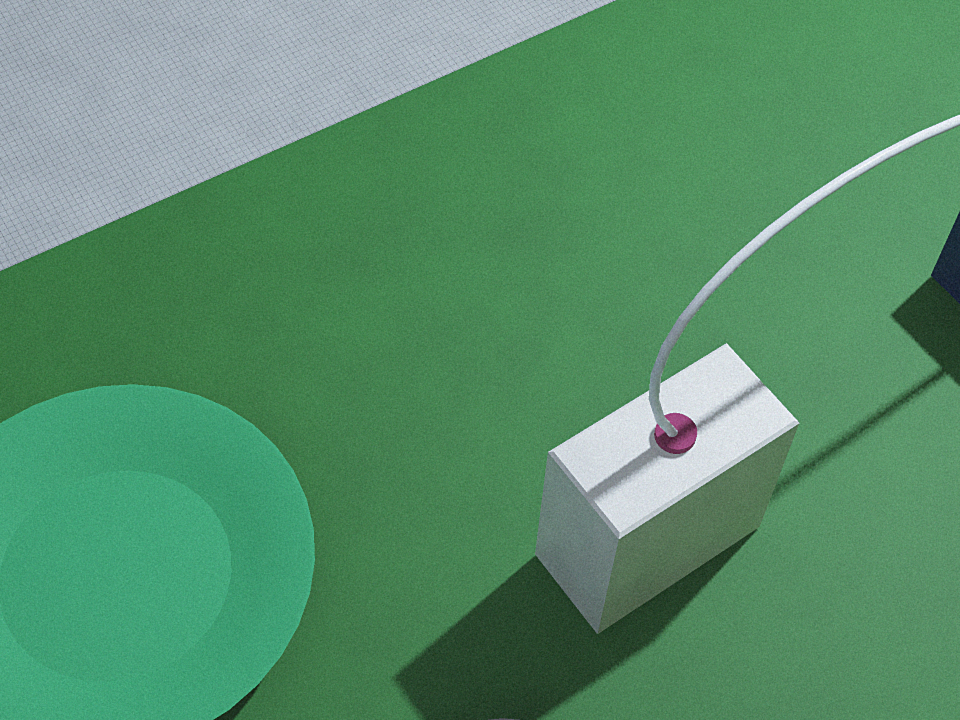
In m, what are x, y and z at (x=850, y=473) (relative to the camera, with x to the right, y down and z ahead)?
(0.224, 0.069, 0.984)

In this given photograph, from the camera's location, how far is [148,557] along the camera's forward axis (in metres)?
0.937

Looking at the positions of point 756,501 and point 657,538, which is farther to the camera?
point 756,501

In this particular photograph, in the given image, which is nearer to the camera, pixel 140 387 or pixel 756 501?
pixel 756 501

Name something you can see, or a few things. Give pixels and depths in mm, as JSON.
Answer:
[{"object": "plate", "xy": [144, 557], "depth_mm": 937}]

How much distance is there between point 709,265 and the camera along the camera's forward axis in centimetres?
106.4

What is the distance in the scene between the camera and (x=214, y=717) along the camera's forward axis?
869 mm

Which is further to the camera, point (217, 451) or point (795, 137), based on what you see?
point (795, 137)

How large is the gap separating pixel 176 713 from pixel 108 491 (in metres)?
0.151

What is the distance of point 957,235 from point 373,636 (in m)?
0.439

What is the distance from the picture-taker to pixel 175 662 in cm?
90.3

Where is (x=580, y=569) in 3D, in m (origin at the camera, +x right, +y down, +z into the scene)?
(0.055, 0.115, 0.892)

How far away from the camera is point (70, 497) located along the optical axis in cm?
95.7

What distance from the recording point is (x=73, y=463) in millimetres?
965

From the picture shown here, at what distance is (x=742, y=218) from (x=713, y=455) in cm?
28.6

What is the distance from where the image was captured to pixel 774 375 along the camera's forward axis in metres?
1.020

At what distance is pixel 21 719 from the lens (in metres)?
0.871

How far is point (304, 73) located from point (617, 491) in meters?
1.503
